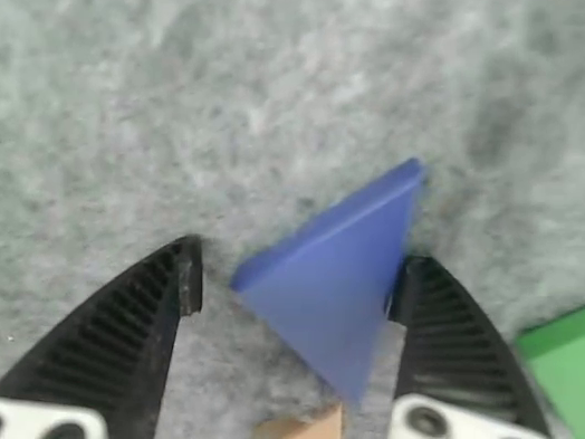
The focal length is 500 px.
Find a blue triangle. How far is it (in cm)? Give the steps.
Pixel: (318, 287)
Opposite edges: (271, 249), (393, 284)
Size in pixels = sqrt((393 - 271)**2 + (284 - 249)**2) = 127 px
Physical size ~ 3.0 cm
Depth = focal length * physical size / size in pixels = 500 * 3.0 / 127 = 11.8 cm
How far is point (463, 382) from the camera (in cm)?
8.4
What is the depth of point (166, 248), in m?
0.115
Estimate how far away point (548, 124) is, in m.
0.104
